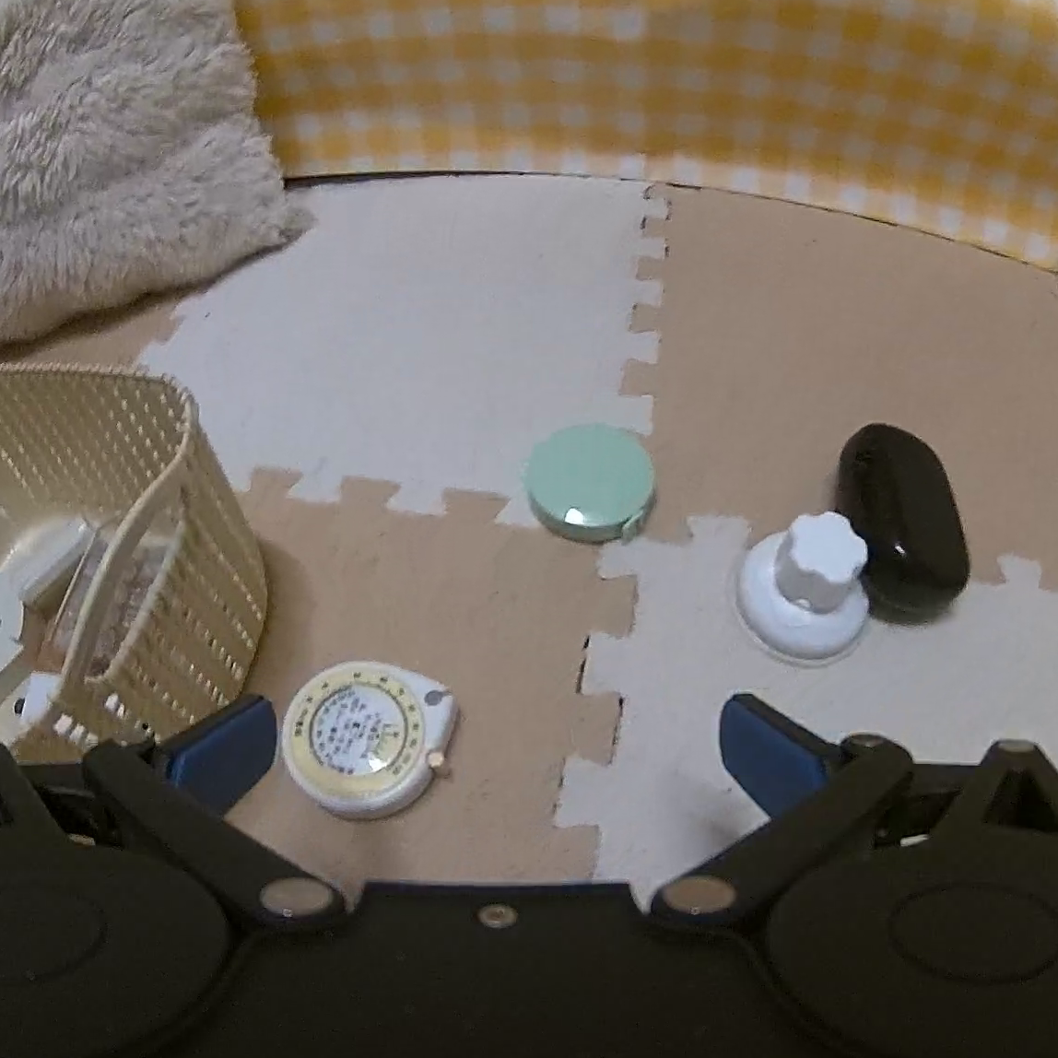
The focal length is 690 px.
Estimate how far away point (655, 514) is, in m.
0.267
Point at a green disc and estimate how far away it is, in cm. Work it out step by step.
Location: (590, 482)
Edge pixels: (523, 483), (655, 483)
Size in pixels = 655 - 523 = 132 px
Physical size ≈ 5.1 cm
Distance from the camera = focal length × physical size / size in pixels = 690 × 5.1 / 132 = 26.7 cm
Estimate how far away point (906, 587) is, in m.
0.210
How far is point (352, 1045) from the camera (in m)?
0.039
